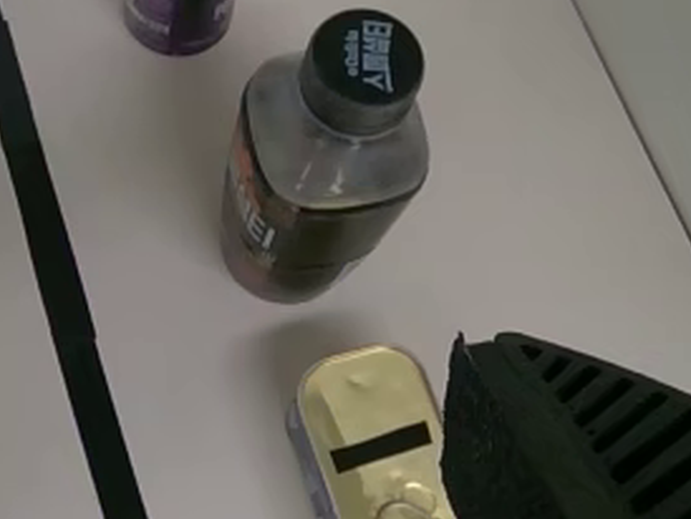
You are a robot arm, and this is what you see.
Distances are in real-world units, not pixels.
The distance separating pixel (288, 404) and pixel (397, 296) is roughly 7.7 centimeters.
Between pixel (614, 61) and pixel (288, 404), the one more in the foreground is pixel (288, 404).
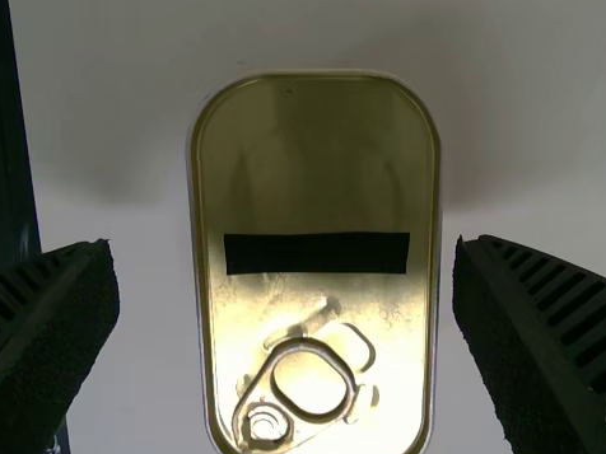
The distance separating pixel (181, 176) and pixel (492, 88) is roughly 10.0 centimeters.
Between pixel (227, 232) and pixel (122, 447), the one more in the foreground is pixel (227, 232).
